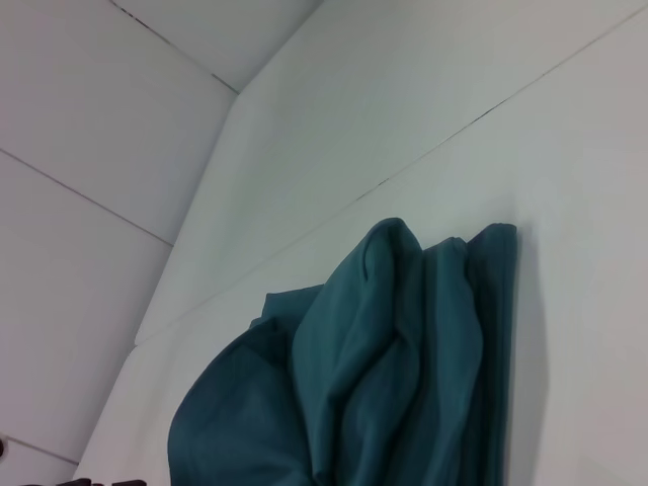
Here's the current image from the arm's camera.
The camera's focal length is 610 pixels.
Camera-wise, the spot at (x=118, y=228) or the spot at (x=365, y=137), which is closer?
the spot at (x=365, y=137)
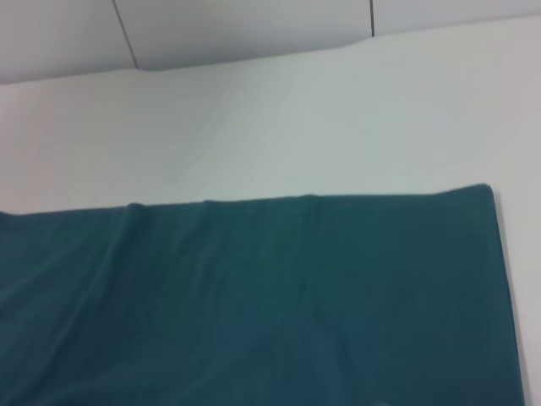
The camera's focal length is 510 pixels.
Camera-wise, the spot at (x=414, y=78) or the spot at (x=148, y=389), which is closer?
the spot at (x=148, y=389)
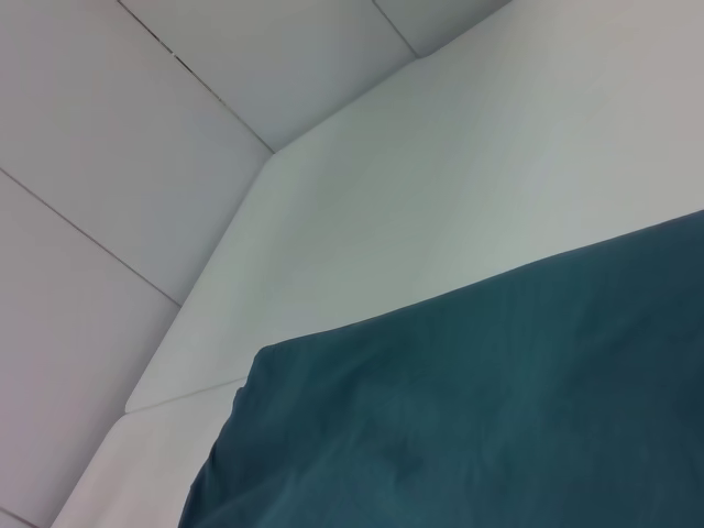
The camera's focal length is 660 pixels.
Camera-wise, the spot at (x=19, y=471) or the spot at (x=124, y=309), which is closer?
the spot at (x=19, y=471)
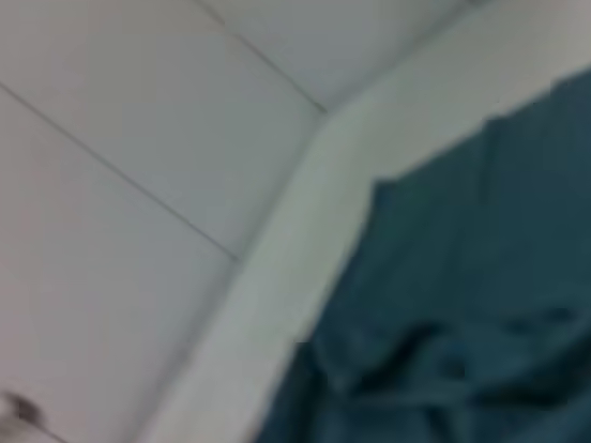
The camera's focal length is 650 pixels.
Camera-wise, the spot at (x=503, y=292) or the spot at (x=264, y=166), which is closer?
the spot at (x=503, y=292)
